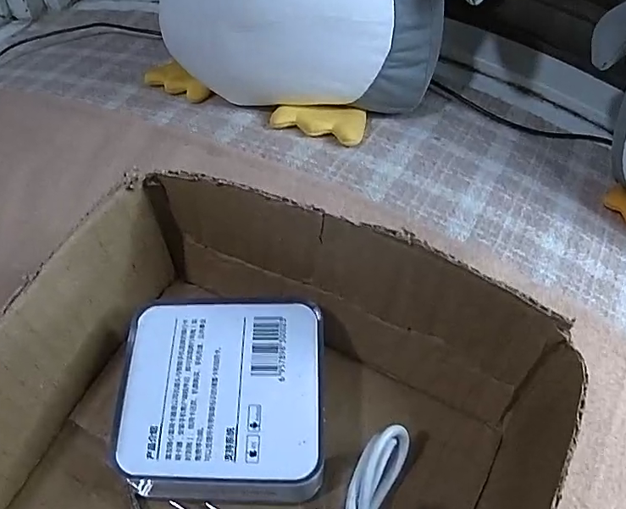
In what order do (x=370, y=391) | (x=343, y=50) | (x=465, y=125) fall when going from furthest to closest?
(x=465, y=125) → (x=343, y=50) → (x=370, y=391)

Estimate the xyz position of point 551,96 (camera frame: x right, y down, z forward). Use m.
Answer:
(0.169, -0.122, 0.336)

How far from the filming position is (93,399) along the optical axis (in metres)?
0.189

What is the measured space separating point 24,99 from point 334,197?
26.6 cm

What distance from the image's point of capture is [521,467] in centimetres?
14.1

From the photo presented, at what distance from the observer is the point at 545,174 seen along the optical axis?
29.5 centimetres

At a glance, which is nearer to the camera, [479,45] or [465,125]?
[465,125]

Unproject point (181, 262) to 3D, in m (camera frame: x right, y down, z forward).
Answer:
(-0.056, 0.002, 0.223)

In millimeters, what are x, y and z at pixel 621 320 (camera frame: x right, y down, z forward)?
(155, 23, 229)

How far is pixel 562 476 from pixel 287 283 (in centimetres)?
12.1

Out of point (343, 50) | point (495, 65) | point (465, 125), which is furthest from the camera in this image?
point (495, 65)

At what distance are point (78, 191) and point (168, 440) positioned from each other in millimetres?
182

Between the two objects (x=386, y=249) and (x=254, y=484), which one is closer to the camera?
(x=254, y=484)

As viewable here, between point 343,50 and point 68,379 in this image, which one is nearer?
point 68,379

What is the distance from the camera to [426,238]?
0.254 metres

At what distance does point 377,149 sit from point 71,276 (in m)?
0.190

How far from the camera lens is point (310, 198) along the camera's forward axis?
0.270m

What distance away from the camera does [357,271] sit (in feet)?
0.586

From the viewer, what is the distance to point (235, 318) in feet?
0.596

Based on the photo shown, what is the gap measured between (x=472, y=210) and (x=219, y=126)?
0.506 ft

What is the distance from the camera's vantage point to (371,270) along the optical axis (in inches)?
6.93

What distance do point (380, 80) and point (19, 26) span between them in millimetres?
418

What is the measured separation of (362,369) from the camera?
7.79 inches
